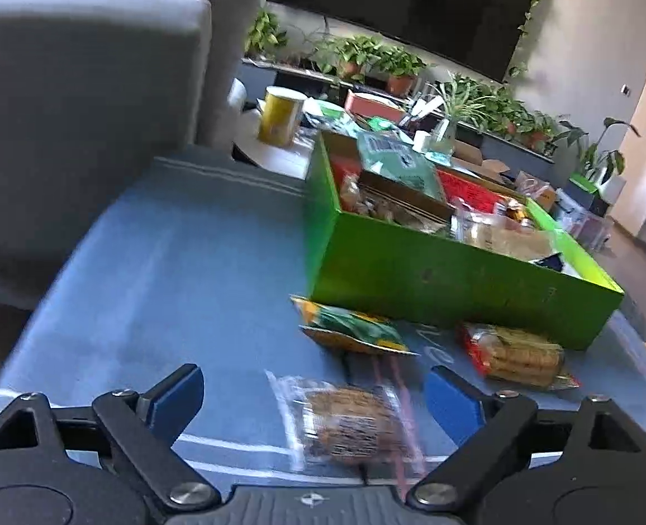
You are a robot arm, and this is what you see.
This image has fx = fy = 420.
Q: Along the viewing direction, how far away is the point at (587, 61) in inches? Just the number.
A: 94.2
Q: The point at (576, 38) is less than 200 in from camera, true?
A: Yes
Q: Could you figure out which of the point at (226, 423) and the point at (481, 320) is farther away?
A: point at (481, 320)
Q: Which of these is closer to the viewer: the point at (123, 337) or the point at (150, 286)?
A: point at (123, 337)
Q: distance camera the point at (272, 103)
I need it in inches. Just the number.
A: 32.2
Q: Tell me the distance between the point at (123, 337) and the point at (481, 320). I need it in inches. Just the number.
A: 9.8
